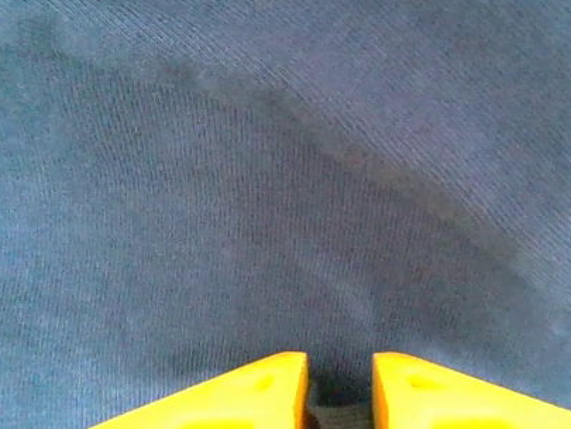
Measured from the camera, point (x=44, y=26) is 8.7 centimeters away.
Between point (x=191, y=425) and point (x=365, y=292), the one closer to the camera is point (x=191, y=425).
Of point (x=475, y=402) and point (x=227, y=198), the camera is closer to point (x=475, y=402).
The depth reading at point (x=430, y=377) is 8.0 centimeters.
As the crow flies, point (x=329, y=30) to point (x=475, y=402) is 5.9 centimeters.
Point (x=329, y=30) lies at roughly 8.6 centimeters from the camera.
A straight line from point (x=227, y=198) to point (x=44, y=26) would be 3.9 centimeters long.
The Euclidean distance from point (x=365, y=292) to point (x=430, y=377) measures 2.0 centimeters.
